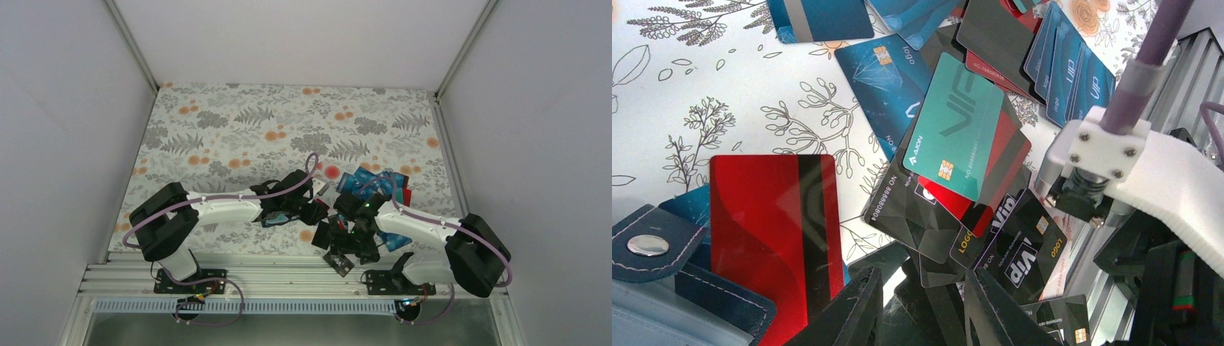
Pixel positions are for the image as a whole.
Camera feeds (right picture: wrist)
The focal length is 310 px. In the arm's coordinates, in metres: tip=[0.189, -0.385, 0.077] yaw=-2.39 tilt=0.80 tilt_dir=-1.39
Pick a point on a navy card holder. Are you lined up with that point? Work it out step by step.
Navy card holder: at (656, 289)
Where the gripper would land if it went straight down: (858, 267)
Gap right in the image ≈ -0.078 m
Gap up in the image ≈ -0.003 m
Image right, in the arm's axes = (cos(yaw), sin(yaw)) = (cos(-2.39), sin(-2.39)) = (-0.731, -0.683)
Image up, in the arm's axes = (-sin(yaw), cos(yaw)) = (0.683, -0.731)
Move = gap right · image right + gap up · image up = -0.078 · (-0.731, -0.683) + (-0.003) · (0.683, -0.731) = (0.055, 0.055) m
Goal = tip + move = (0.189, -0.385) + (0.055, 0.055) = (0.244, -0.330) m
Length of the move = √(0.055² + 0.055²) = 0.078 m
Lined up (within 0.02 m)? 0.078 ≥ 0.02, so no
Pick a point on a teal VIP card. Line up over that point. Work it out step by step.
Teal VIP card: at (954, 138)
Where the gripper would land if it went straight down: (858, 267)
Gap right in the image ≈ 0.058 m
Gap up in the image ≈ 0.076 m
Image right, in the arm's axes = (cos(yaw), sin(yaw)) = (cos(-2.39), sin(-2.39)) = (-0.731, -0.683)
Image up, in the arm's axes = (-sin(yaw), cos(yaw)) = (0.683, -0.731)
Move = gap right · image right + gap up · image up = 0.058 · (-0.731, -0.683) + 0.076 · (0.683, -0.731) = (0.010, -0.095) m
Goal = tip + move = (0.189, -0.385) + (0.010, -0.095) = (0.199, -0.480) m
Length of the move = √(0.010² + (-0.095)²) = 0.096 m
Lined up to begin with (within 0.02 m)? 0.096 ≥ 0.02, so no
